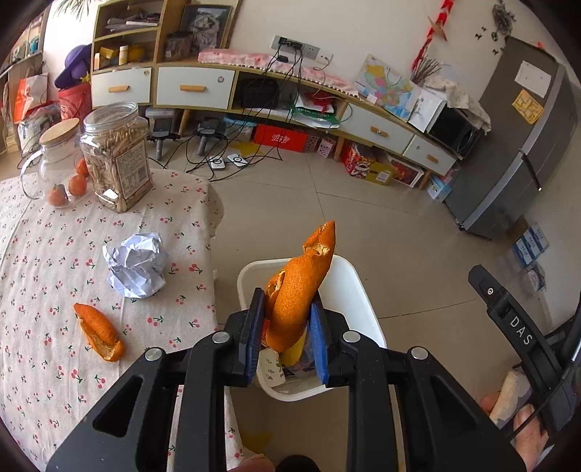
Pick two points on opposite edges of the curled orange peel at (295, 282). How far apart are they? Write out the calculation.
Real span ≈ 2.3 cm
Edges: (275, 274), (317, 291)
Span in pixels = √((317 − 275)² + (291 − 274)²) = 45 px
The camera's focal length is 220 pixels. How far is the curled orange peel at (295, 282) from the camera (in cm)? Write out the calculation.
Distance from the camera = focal length × real span ÷ span in pixels = 220 × 2.3 ÷ 45 = 11.2 cm
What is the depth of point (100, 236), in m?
0.241
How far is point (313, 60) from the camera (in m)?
0.936
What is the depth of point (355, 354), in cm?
6.8
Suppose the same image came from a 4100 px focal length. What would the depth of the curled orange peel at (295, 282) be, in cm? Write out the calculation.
Distance from the camera = focal length × real span ÷ span in pixels = 4100 × 2.3 ÷ 45 = 209.6 cm
